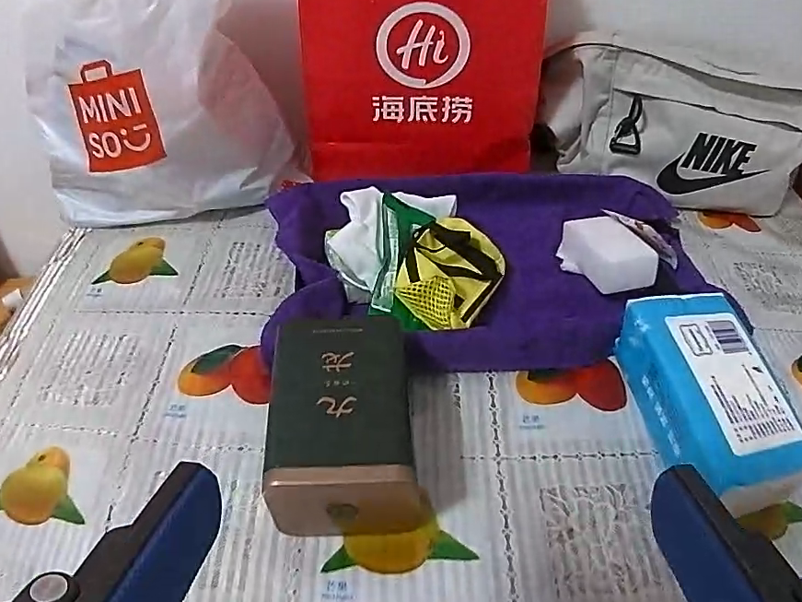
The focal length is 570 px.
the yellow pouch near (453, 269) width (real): 7 centimetres.
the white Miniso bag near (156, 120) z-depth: 41 centimetres.
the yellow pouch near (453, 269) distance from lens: 42 centimetres.
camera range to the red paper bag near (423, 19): 46 centimetres.
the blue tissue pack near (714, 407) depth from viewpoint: 31 centimetres.
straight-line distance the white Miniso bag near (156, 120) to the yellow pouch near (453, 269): 28 centimetres.
